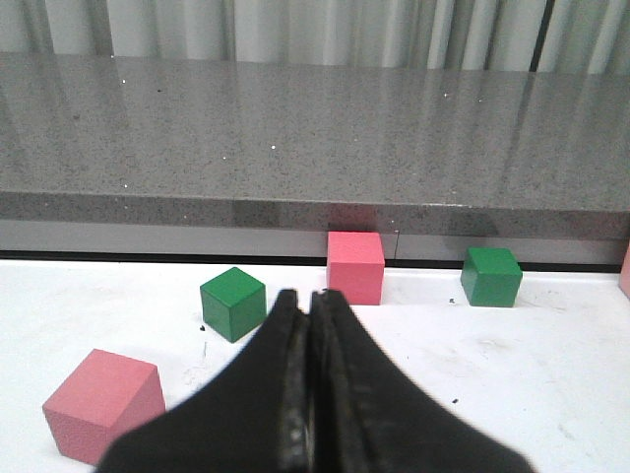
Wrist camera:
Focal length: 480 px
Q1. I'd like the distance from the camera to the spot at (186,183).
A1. Roughly 57.5 cm from the viewpoint.

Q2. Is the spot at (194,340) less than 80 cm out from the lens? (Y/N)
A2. Y

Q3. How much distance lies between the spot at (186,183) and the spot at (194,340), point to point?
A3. They're about 18.8 cm apart.

